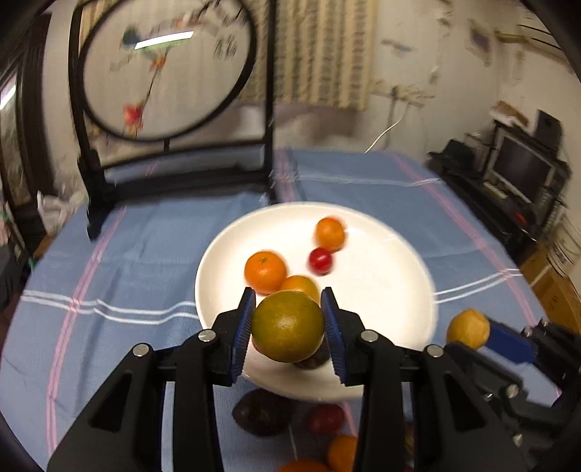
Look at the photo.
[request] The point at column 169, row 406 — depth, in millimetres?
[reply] about 133 millimetres
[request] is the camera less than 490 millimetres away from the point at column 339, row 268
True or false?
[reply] true
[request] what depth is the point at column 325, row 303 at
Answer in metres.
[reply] about 0.108 metres
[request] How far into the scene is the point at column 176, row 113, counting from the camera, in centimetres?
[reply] about 27.4 centimetres
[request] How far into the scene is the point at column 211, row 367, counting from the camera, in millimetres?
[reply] about 66 millimetres
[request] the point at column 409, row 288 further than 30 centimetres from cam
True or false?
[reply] false
